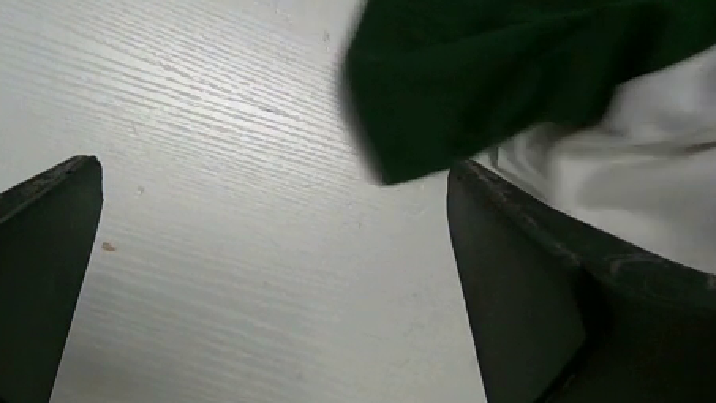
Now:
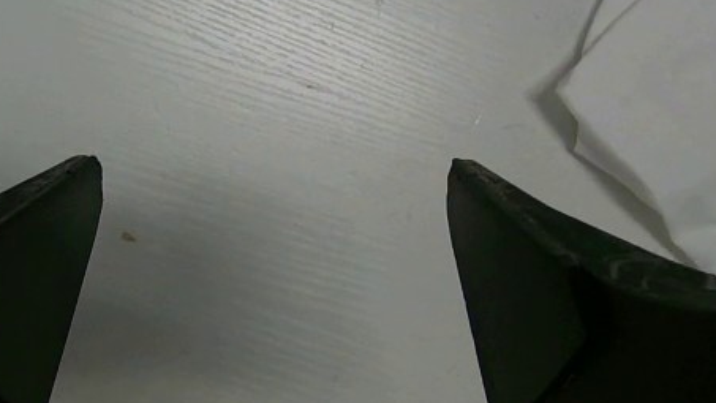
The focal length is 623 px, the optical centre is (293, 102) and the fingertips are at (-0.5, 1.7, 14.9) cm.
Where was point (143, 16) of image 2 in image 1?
[121, 49]
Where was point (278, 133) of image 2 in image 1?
[242, 151]
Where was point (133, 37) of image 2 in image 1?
[113, 67]
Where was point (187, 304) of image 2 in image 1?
[162, 310]
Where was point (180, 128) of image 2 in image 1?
[155, 147]
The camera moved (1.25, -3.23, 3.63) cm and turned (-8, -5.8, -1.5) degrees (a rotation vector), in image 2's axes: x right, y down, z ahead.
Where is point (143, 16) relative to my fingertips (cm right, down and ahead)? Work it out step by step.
Match in image 1: (121, 49)
Lens distortion: small
With the camera's turn undone = (121, 49) rotated by (8, 5.8, 1.5) degrees = (187, -42)
Shift in y = -42 - 16 = -58 px
Pixels from centre = -42 - 102 = -144 px
Depth = (focal length × move down - pixels from centre × move ahead) / shift = (623 × (-3.23) - (-144) × 3.63) / (-58) = (-2012.29 - (-522.72)) / (-58) = -1489.57 / (-58) = 25.7 cm
Right of the camera = (x - centre x) × depth / focal length = (143 - 293) × 25.7 / 623 = -6.2 cm
Down from the camera = (y - centre y) × depth / focal length = (16 - 102) × 25.7 / 623 = -3.5 cm
Offset = (right, down, depth) - fingertips = (-6.2, -3.5, 25.7) - (-0.5, 1.7, 14.9) = (-5.7, -5.2, 10.8) cm
If I closed now, would that point be between the fingertips? no
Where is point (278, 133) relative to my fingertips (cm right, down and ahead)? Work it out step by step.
Match in image 1: (242, 151)
Lens distortion: small
With the camera's turn undone = (242, 151) rotated by (8, 5.8, 1.5) degrees = (305, 63)
Shift in y = 63 - 133 = -70 px
Pixels from centre = 63 - 102 = -39 px
Depth = (focal length × move down - pixels from centre × move ahead) / shift = (623 × (-3.23) - (-39) × 3.63) / (-70) = (-2012.29 - (-141.57)) / (-70) = -1870.72 / (-70) = 26.7 cm
Right of the camera = (x - centre x) × depth / focal length = (278 - 293) × 26.7 / 623 = -0.6 cm
Down from the camera = (y - centre y) × depth / focal length = (133 - 102) × 26.7 / 623 = 1.3 cm
Offset = (right, down, depth) - fingertips = (-0.6, 1.3, 26.7) - (-0.5, 1.7, 14.9) = (-0.1, -0.4, 11.8) cm
If I closed now, would that point be between the fingertips? no
